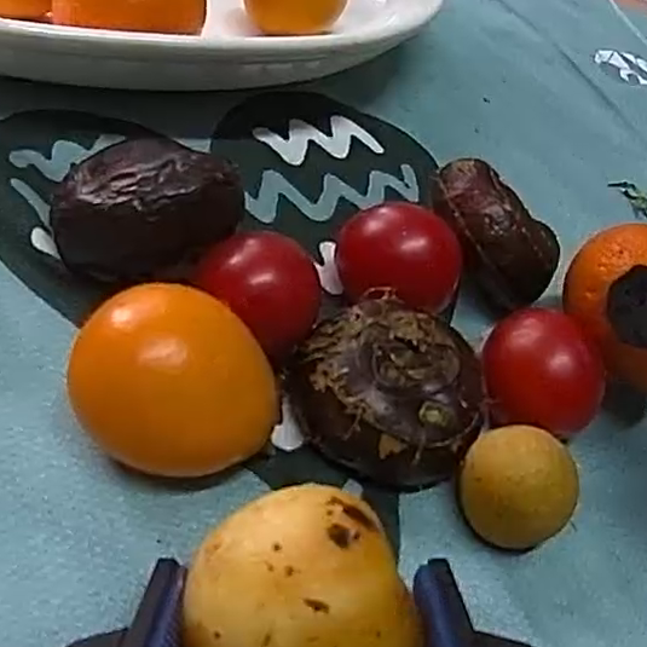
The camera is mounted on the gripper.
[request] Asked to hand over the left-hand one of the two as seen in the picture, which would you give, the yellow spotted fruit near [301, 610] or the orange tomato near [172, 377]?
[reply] the orange tomato
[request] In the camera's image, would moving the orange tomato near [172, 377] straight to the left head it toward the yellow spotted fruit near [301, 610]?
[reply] no
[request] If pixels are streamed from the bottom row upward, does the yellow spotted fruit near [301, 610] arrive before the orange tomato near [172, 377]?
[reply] yes
